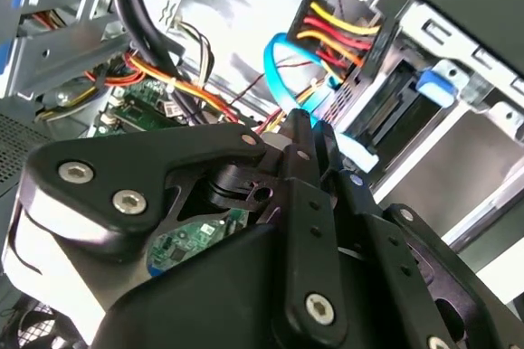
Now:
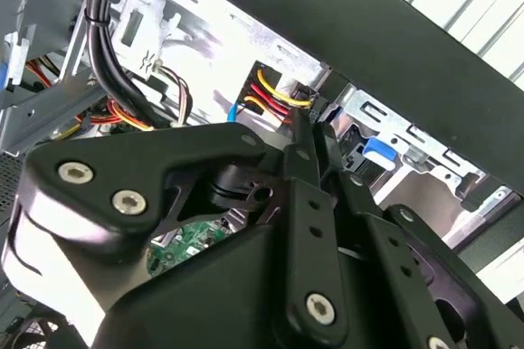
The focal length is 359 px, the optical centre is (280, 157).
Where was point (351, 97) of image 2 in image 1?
[412, 14]
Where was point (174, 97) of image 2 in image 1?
[191, 61]
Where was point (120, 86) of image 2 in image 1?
[143, 29]
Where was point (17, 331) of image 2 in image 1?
[25, 309]
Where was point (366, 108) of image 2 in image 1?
[429, 28]
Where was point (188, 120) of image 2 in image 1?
[206, 86]
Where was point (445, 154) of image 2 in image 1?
[513, 83]
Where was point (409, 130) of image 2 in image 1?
[475, 55]
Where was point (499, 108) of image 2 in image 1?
out of view
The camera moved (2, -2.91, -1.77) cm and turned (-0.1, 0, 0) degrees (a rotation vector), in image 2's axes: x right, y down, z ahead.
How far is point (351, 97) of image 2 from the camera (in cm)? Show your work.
Same point in image 1: (412, 14)
Lens distortion: small
Corrected for the turn = (412, 14) rotated by (0.1, 0, 0) degrees = (412, 13)
Shift in y = 13 - 97 = -84 px
Pixels from centre = 13 - 157 = -144 px
Depth = (focal length * move down - pixels from centre * move ahead) / shift = (359 * (-2.91) - (-144) * (-1.77)) / (-84) = (-1044.69 - 254.88) / (-84) = -1299.57 / (-84) = 15.5 cm
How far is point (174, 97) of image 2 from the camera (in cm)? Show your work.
Same point in image 1: (191, 61)
Lens distortion: small
Corrected for the turn = (191, 61) rotated by (0.1, 0, 0) degrees = (191, 60)
Shift in y = 60 - 97 = -37 px
Pixels from centre = 60 - 157 = -97 px
Depth = (focal length * move down - pixels from centre * move ahead) / shift = (359 * (-2.91) - (-97) * (-1.77)) / (-37) = (-1044.69 - 171.69) / (-37) = -1216.38 / (-37) = 32.9 cm
